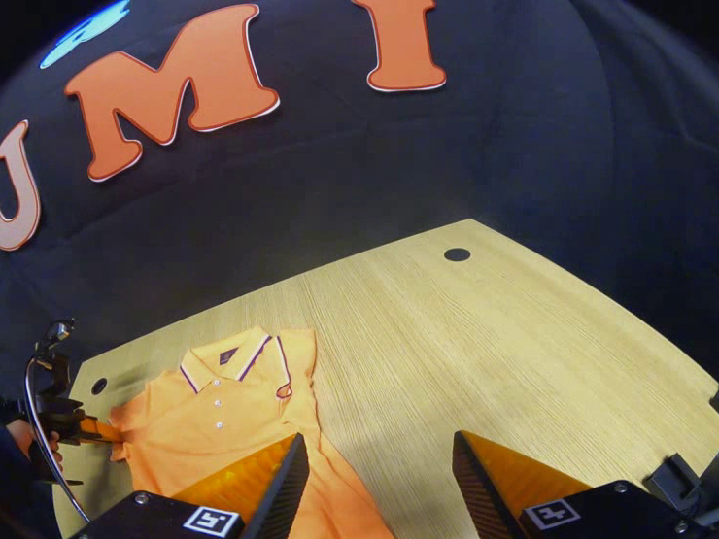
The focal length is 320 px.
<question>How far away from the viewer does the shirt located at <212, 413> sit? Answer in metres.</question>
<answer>Roughly 0.340 m.</answer>
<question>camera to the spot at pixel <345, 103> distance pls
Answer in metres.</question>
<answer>Roughly 0.474 m.</answer>
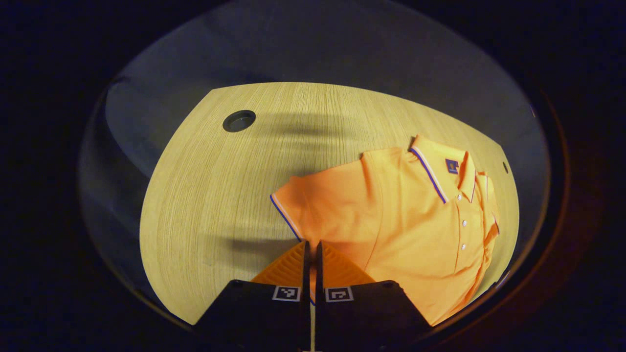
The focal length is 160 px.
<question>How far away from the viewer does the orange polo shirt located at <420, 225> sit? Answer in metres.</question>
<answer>Roughly 0.151 m.</answer>
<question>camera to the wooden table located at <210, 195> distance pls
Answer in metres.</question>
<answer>Roughly 0.156 m.</answer>
